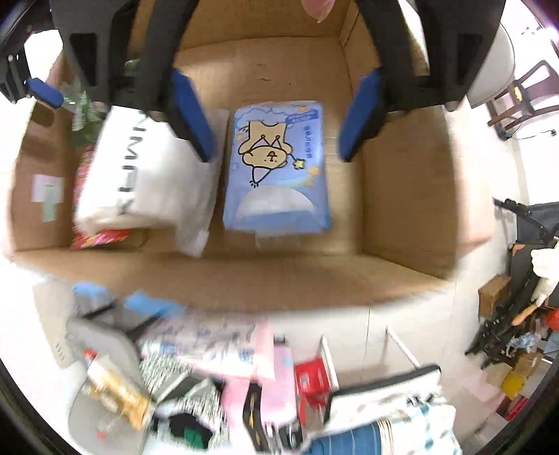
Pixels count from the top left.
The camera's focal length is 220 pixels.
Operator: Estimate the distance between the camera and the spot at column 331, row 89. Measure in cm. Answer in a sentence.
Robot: The estimated depth of the spot at column 331, row 89 from the camera is 18.8 cm.
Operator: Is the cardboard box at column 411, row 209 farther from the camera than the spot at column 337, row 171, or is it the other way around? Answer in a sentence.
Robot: Of the cardboard box at column 411, row 209 and the spot at column 337, row 171, the camera is farther from the spot at column 337, row 171.
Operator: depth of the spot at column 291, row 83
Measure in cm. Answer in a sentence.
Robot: The spot at column 291, row 83 has a depth from the camera of 18.8 cm.
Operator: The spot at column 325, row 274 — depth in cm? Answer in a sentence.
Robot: The scene depth at the spot at column 325, row 274 is 12.7 cm.
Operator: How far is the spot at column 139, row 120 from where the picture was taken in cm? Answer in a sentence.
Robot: The distance between the camera and the spot at column 139, row 120 comes out to 12.6 cm.
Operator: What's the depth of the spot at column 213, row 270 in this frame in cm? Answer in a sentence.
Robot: The z-distance from the camera to the spot at column 213, row 270 is 13.8 cm.
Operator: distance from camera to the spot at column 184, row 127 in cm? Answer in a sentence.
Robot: The scene depth at the spot at column 184, row 127 is 8.1 cm.
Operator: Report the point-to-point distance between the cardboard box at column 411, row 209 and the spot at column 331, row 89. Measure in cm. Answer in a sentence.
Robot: The 3D distance between the cardboard box at column 411, row 209 and the spot at column 331, row 89 comes to 14.5 cm.
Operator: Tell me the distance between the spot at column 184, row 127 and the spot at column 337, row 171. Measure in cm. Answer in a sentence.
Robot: From the spot at column 184, row 127 to the spot at column 337, row 171 it is 13.8 cm.
